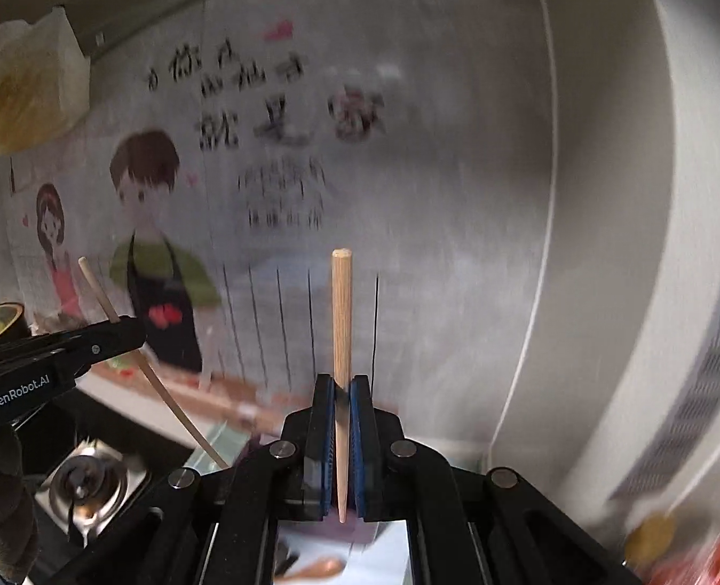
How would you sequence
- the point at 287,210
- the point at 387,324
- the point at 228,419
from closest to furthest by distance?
the point at 287,210 → the point at 387,324 → the point at 228,419

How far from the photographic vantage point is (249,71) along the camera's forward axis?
297 millimetres

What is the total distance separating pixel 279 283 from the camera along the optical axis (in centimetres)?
39.6

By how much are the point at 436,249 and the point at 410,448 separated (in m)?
0.281

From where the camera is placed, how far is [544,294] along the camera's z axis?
1.017 feet

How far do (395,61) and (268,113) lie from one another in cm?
14.9

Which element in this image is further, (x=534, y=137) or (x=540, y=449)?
(x=534, y=137)

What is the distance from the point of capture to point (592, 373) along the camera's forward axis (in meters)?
0.183

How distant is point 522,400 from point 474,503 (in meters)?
0.327

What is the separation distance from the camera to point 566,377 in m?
0.228

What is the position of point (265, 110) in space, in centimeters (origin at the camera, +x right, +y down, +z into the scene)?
(-10.2, -20.2, 31.4)

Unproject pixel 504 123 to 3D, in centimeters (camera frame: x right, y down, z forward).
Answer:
(14.3, -16.5, 26.9)

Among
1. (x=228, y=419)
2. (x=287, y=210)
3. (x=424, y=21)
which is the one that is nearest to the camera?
(x=424, y=21)

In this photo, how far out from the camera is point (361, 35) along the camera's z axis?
261 millimetres

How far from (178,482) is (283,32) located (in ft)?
1.297

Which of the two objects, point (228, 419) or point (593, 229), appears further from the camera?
point (228, 419)

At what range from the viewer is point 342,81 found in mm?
286

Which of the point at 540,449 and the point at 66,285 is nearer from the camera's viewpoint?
the point at 540,449

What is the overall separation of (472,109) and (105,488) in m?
0.702

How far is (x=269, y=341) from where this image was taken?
0.436m

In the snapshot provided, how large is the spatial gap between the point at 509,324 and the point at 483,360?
5.6 centimetres

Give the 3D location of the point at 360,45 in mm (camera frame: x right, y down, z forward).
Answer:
(4, -252, 266)

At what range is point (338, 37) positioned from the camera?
0.266 meters
